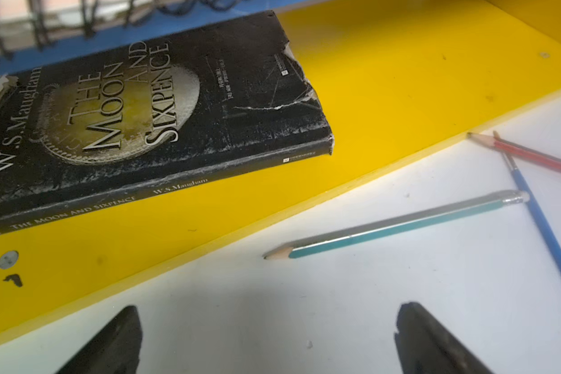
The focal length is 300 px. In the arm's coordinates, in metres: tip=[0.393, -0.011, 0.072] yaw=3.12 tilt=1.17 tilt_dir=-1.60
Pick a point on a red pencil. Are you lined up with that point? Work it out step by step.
Red pencil: at (560, 165)
Where the gripper would land, going straight down: (270, 353)
Offset right in the picture: about 0.198 m
Offset up in the picture: about 0.099 m
Picture right, in the arm's axes = (cos(yaw), sin(yaw)) = (cos(3.12), sin(3.12)) = (-1.000, 0.022)
Picture up, in the arm's axes = (-sin(yaw), cos(yaw)) = (-0.022, -1.000)
Move = offset right * picture right + offset up * picture up = 0.198 * (-1.000, 0.022) + 0.099 * (-0.022, -1.000) = (-0.200, -0.095) m
Target = tip + move = (0.393, -0.011) + (-0.200, -0.095) = (0.193, -0.106) m
Distance to move = sqrt((-0.200)^2 + (-0.095)^2) = 0.221 m
Lined up (within 0.02 m)? 0.221 >= 0.02, so no
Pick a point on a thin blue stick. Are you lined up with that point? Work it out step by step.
Thin blue stick: at (536, 212)
Where the gripper would land, going straight down: (270, 353)
Offset right in the picture: about 0.167 m
Offset up in the picture: about 0.069 m
Picture right, in the arm's axes = (cos(yaw), sin(yaw)) = (cos(3.12), sin(3.12)) = (-1.000, 0.022)
Picture up, in the arm's axes = (-sin(yaw), cos(yaw)) = (-0.022, -1.000)
Move = offset right * picture right + offset up * picture up = 0.167 * (-1.000, 0.022) + 0.069 * (-0.022, -1.000) = (-0.169, -0.065) m
Target = tip + move = (0.393, -0.011) + (-0.169, -0.065) = (0.224, -0.076) m
Distance to move = sqrt((-0.169)^2 + (-0.065)^2) = 0.181 m
Lined up (within 0.02 m)? 0.181 >= 0.02, so no
